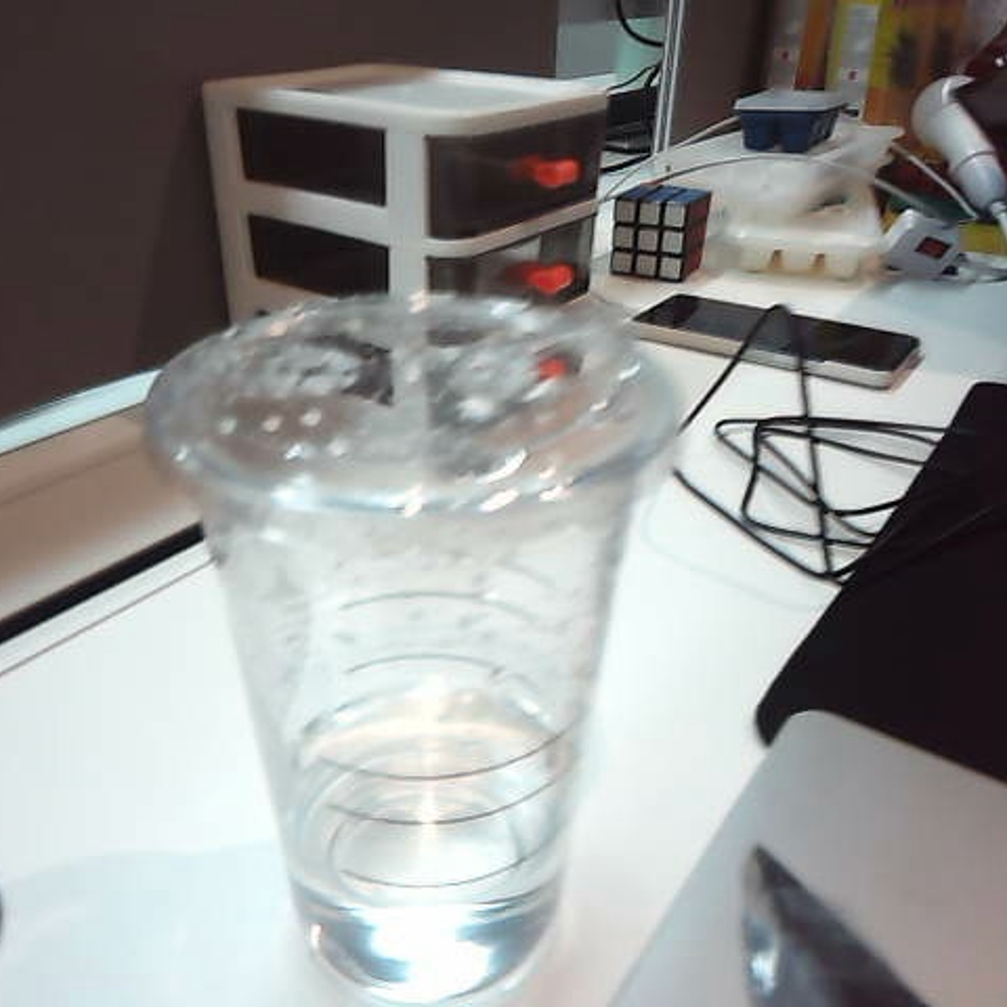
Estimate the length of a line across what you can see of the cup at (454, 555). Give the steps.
True size ≈ 13.5 cm
Edge pixels: (374, 299), (557, 882)
Apparent size = √((557 − 374)² + (882 − 299)²) = 611 px
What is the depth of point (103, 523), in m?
0.408
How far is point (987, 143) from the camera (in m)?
0.788
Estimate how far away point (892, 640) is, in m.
0.330
